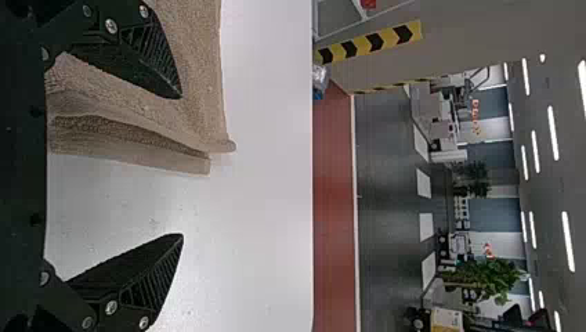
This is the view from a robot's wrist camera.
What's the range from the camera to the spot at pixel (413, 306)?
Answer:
4.9 metres
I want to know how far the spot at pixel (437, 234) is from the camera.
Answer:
8.1 metres
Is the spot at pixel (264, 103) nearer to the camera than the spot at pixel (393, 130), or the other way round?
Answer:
the spot at pixel (264, 103)
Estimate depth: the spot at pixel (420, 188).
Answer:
6.4 metres
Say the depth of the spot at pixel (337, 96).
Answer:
2.8 metres
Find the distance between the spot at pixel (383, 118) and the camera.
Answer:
4.2 metres
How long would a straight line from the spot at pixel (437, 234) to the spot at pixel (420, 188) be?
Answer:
2.4 metres
